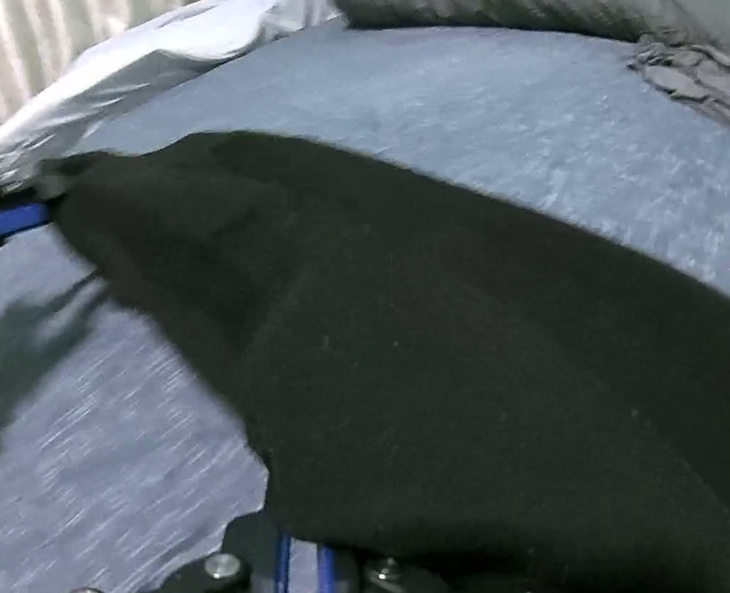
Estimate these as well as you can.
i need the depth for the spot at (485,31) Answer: Depth: 619 millimetres.
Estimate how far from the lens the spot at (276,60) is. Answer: About 728 millimetres from the camera.
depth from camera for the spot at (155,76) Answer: Around 755 millimetres.
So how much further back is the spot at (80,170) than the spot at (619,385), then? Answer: Close to 107 millimetres.
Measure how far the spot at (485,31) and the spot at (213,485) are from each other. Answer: 747 millimetres or so.
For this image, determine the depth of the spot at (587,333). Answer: Looks like 147 millimetres.
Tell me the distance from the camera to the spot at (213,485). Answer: About 152 millimetres.
